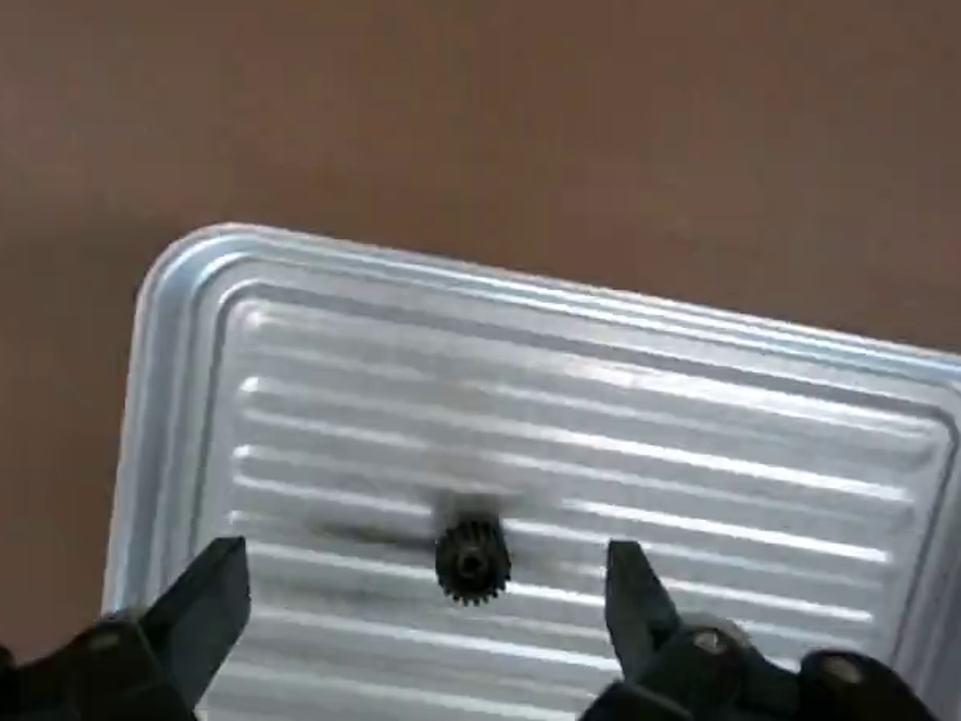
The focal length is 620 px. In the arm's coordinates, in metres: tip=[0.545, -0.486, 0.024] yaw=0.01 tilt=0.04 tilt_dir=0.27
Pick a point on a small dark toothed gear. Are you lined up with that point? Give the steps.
Small dark toothed gear: at (472, 558)
Going straight down, the gripper lands at: (433, 510)
Offset right in the picture: about 0.011 m
Offset up in the picture: about -0.011 m
Picture right, in the arm's axes = (cos(yaw), sin(yaw)) = (cos(0.01), sin(0.01)) = (1.000, 0.010)
Picture up, in the arm's axes = (-sin(yaw), cos(yaw)) = (-0.010, 1.000)
Move = offset right * picture right + offset up * picture up = 0.011 * (1.000, 0.010) + (-0.011) * (-0.010, 1.000) = (0.011, -0.011) m
New position = tip + move = (0.545, -0.486) + (0.011, -0.011) = (0.556, -0.497) m
Length of the move = sqrt(0.011^2 + (-0.011)^2) = 0.016 m
Lined up (within 0.02 m)? 0.016 < 0.02, so yes
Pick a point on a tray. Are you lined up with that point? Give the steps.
Tray: at (328, 392)
Going straight down, the gripper lands at: (433, 510)
Offset right in the picture: about -0.030 m
Offset up in the picture: about 0.036 m
Picture right, in the arm's axes = (cos(yaw), sin(yaw)) = (cos(0.01), sin(0.01)) = (1.000, 0.010)
Picture up, in the arm's axes = (-sin(yaw), cos(yaw)) = (-0.010, 1.000)
Move = offset right * picture right + offset up * picture up = -0.030 * (1.000, 0.010) + 0.036 * (-0.010, 1.000) = (-0.030, 0.036) m
New position = tip + move = (0.545, -0.486) + (-0.030, 0.036) = (0.515, -0.450) m
Length of the move = sqrt((-0.030)^2 + 0.036^2) = 0.047 m
Lined up (within 0.02 m)? 0.047 >= 0.02, so no
